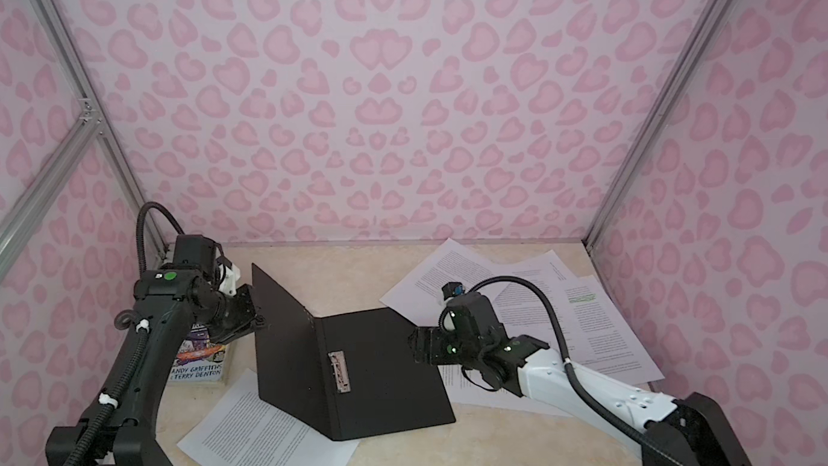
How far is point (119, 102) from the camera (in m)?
0.95
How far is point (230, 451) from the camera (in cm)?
87.8
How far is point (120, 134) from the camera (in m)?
1.01
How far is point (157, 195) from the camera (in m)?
1.14
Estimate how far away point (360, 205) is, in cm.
117.7
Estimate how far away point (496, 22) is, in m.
0.86
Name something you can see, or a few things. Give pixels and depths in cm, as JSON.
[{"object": "white sheet green header", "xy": [609, 342], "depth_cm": 103.0}]
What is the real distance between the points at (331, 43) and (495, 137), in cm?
41.9
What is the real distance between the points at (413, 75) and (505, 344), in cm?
59.3
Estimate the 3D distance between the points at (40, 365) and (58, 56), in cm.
57.8
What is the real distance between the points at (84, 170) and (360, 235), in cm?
66.8
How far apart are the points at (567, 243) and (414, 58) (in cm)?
67.5
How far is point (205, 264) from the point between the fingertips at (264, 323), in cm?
19.5
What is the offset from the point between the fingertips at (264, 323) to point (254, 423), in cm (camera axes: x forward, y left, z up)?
7.8, 3.7, -21.0
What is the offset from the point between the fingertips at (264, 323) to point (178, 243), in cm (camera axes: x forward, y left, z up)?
-17.1, 9.4, 13.3
